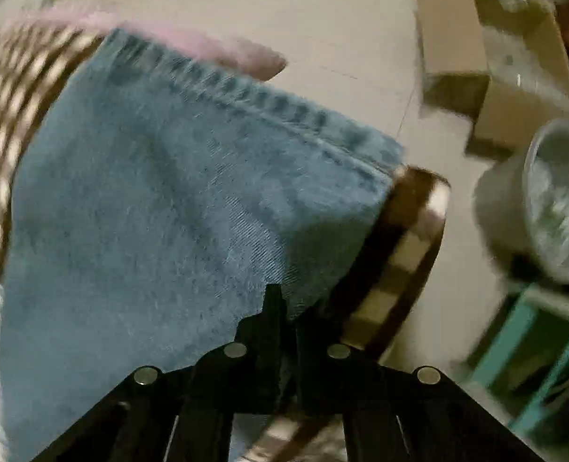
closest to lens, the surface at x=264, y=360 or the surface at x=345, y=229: the surface at x=264, y=360
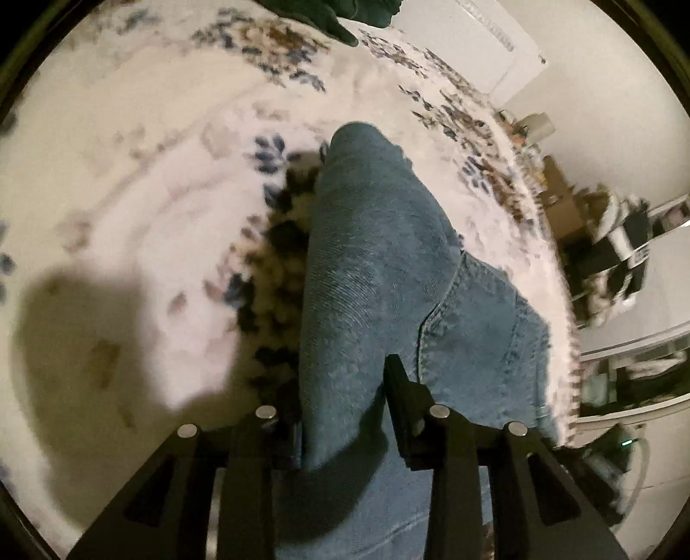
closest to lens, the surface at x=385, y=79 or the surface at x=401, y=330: the surface at x=401, y=330
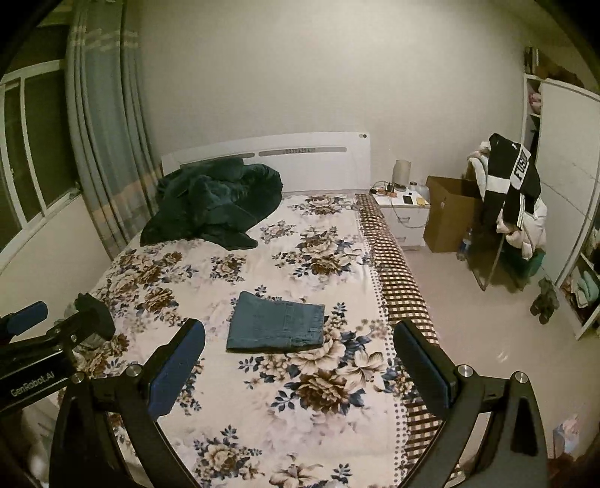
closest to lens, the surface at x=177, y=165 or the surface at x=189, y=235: the surface at x=189, y=235
